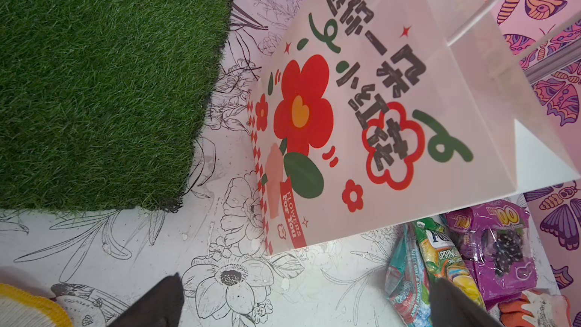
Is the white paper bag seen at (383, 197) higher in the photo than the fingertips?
Yes.
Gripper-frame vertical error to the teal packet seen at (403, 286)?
It's 22.9 cm down in the gripper's frame.
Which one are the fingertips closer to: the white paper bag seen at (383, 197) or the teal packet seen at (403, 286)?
My pick is the white paper bag.
